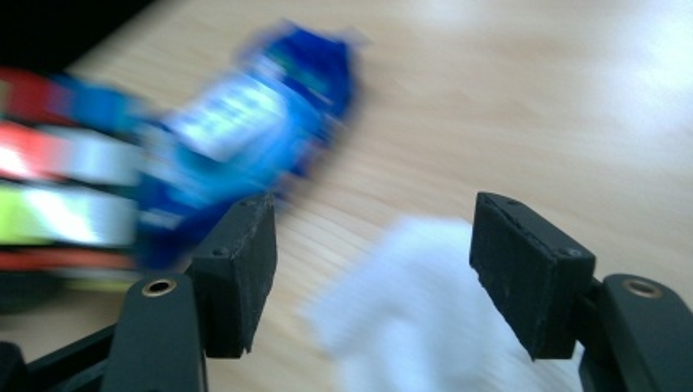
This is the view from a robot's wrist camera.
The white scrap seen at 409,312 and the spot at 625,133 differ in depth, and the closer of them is the white scrap seen at 409,312.
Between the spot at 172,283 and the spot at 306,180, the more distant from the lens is the spot at 306,180.
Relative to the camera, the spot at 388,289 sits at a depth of 17.9 centimeters.
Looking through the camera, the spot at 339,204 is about 21.9 centimeters away.
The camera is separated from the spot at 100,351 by 6.4 centimeters.
